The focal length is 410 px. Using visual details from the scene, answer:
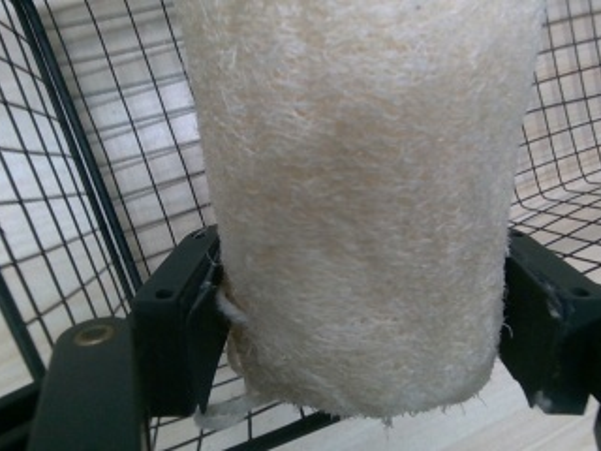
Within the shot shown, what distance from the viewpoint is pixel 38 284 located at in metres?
0.159

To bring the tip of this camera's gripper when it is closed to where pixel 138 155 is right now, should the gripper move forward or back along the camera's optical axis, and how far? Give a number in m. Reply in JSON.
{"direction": "forward", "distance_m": 0.048}

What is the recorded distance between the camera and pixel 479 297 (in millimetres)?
64

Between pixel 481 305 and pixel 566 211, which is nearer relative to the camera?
pixel 481 305

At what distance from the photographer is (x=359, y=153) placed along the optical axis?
0.163 feet

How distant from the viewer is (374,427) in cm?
19.2

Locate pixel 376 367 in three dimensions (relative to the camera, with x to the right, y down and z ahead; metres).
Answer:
(0.012, 0.022, 0.062)

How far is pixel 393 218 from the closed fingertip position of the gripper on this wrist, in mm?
60

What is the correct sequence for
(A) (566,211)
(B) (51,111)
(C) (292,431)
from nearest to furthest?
(C) (292,431), (B) (51,111), (A) (566,211)

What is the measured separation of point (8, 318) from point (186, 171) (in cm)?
9.3

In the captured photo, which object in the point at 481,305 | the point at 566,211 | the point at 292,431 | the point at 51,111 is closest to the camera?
the point at 481,305

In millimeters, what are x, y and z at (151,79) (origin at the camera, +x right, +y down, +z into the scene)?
(-58, -57, 159)

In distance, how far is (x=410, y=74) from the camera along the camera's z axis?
4.6 centimetres

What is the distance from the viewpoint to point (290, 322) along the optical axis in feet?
0.207

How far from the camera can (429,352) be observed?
6.2 cm

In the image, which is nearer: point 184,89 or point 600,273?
point 184,89

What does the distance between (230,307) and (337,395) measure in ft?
0.080

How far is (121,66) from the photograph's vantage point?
0.156m

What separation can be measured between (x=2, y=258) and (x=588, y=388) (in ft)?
0.607

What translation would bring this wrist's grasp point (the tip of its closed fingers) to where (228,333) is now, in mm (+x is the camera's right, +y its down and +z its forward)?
(-28, 15, -30)

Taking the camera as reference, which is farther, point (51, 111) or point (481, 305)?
point (51, 111)

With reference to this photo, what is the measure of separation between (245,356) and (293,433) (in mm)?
29

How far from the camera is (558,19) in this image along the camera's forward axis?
0.192m

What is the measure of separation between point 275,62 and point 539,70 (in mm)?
197

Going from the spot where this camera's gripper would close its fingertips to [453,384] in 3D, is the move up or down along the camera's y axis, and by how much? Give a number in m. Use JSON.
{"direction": "down", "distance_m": 0.020}

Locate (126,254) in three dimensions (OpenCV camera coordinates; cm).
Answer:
(-6.8, 1.1, 16.2)

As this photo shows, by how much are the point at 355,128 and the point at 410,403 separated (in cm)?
4.5
